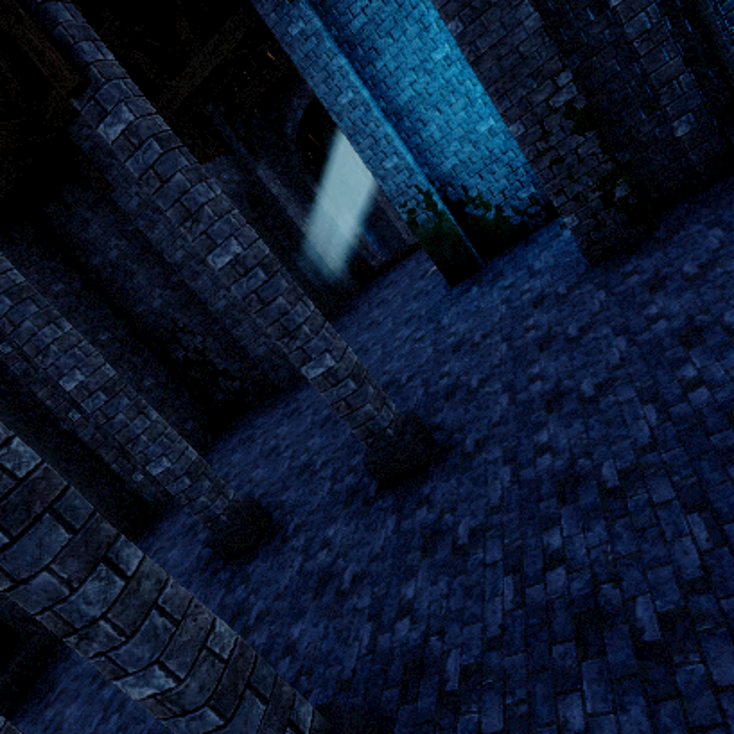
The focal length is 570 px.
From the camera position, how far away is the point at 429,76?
36.8 feet

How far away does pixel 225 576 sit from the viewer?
8.29 meters

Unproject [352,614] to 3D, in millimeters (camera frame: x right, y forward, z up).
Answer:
(-153, 5692, -2503)

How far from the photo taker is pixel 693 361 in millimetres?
5532

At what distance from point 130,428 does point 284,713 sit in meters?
5.13

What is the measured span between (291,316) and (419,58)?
7.23 metres

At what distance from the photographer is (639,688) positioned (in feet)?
11.1

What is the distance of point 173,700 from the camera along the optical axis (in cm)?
328

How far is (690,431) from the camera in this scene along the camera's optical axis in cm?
483

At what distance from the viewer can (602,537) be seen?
14.8ft

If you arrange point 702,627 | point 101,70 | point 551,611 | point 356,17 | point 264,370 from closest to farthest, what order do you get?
point 702,627 < point 551,611 < point 101,70 < point 356,17 < point 264,370

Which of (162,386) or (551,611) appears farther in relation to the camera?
(162,386)

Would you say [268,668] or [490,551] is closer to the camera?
[268,668]

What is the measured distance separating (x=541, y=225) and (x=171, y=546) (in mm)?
9844

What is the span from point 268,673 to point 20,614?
344 inches

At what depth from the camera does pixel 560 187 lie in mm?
8412

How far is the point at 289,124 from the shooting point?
2040cm

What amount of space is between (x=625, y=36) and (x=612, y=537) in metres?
6.83

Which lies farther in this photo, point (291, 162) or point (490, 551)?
point (291, 162)

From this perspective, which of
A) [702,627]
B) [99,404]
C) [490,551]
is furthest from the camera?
[99,404]

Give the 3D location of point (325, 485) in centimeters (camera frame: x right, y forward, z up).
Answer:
(-64, 863, -181)

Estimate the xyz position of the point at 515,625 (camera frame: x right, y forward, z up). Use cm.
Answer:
(113, 433, -198)

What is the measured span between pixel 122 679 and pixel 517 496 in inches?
147
